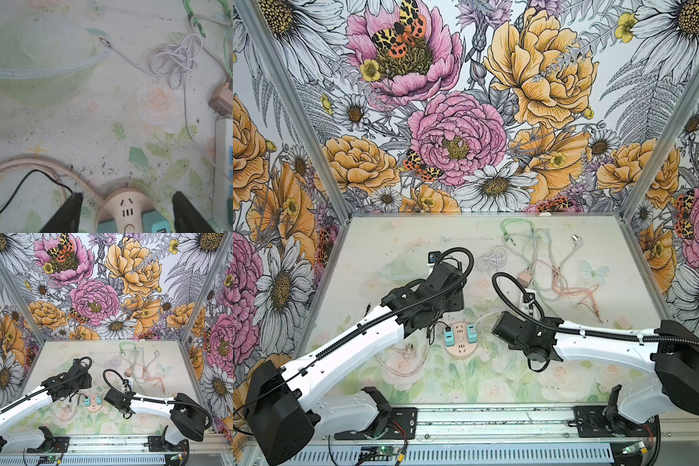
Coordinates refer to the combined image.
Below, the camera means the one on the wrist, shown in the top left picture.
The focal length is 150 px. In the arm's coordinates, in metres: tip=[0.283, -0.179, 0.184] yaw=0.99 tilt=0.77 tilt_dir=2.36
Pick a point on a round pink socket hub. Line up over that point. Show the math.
Round pink socket hub: pixel (127, 216)
Where the gripper would land: (108, 178)
Gap right in the image ≈ 0.028 m
Gap up in the image ≈ -0.048 m
Image right, in the arm's axes = (cos(yaw), sin(yaw)) = (cos(0.99), sin(0.99)) = (0.549, 0.836)
Image up, in the arm's axes = (-sin(yaw), cos(yaw)) = (-0.836, 0.549)
Move = gap right × image right + gap up × image up = 0.028 × (0.549, 0.836) + (-0.048) × (-0.836, 0.549) = (0.056, -0.003) m
Goal = tip + move = (0.283, -0.179) + (0.056, -0.003) = (0.339, -0.182) m
Length of the move = √(0.056² + (-0.003)²) = 0.056 m
Lined up before the move (within 0.02 m)? 0.056 ≥ 0.02, so no
